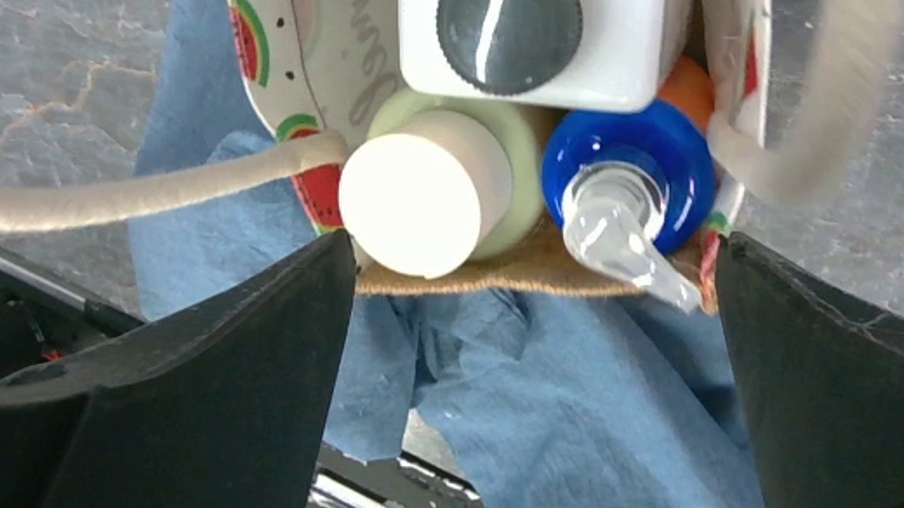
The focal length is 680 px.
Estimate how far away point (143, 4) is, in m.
0.404
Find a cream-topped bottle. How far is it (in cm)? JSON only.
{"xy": [442, 193], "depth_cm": 20.6}
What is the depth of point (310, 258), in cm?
12.5
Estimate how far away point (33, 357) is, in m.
0.482
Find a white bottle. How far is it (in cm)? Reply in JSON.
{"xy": [565, 20], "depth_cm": 16.2}
